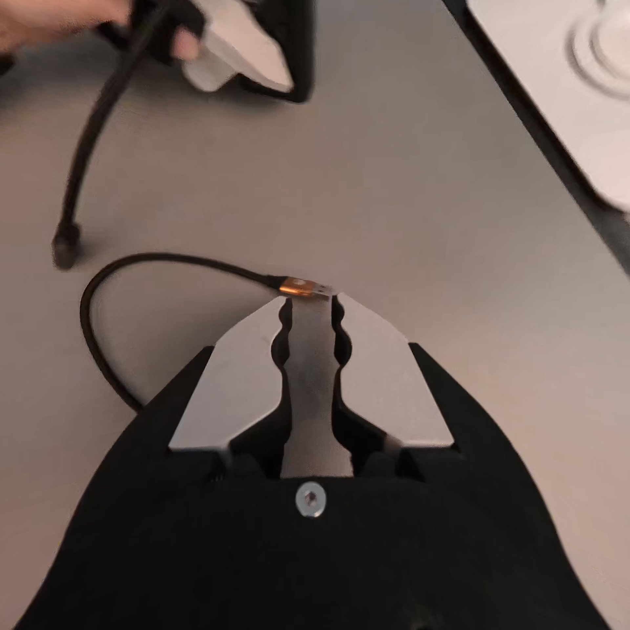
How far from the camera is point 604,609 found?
13.0cm

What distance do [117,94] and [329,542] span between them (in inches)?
7.07

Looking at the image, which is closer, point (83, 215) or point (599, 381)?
point (599, 381)

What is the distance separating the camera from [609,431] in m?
0.147

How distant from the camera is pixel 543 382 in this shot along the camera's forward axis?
15.3cm

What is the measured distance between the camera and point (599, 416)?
0.487 feet

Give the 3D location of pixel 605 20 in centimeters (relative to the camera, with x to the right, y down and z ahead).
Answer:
(21.0, -21.3, 19.1)

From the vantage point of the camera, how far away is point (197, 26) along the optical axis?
0.140m

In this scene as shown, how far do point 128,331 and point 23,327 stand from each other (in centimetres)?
6.7

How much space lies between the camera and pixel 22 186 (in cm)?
18.5

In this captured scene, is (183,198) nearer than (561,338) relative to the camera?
No

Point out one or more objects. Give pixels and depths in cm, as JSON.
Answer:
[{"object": "orange plug", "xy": [303, 289], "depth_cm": 15.5}, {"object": "dark plug", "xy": [66, 245], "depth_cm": 14.6}]

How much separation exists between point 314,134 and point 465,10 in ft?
0.555

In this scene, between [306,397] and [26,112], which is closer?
[306,397]

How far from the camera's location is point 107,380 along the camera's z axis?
155 millimetres

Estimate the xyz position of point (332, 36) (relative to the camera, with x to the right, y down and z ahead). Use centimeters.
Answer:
(1.4, -22.0, 20.9)

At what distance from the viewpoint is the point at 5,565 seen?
5.51 inches

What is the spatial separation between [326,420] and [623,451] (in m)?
0.163
